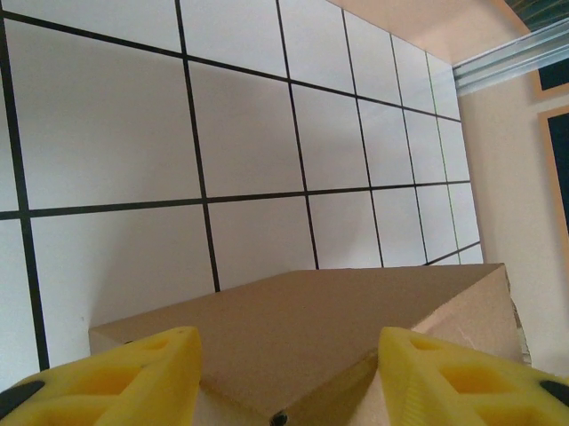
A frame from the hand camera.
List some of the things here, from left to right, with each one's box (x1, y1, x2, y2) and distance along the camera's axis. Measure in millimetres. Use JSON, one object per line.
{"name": "brown cardboard box", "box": [90, 264, 521, 426], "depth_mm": 105}
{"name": "silver metal rail", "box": [453, 18, 569, 96], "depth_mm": 502}
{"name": "dark wooden framed panel", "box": [539, 106, 569, 279], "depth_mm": 523}

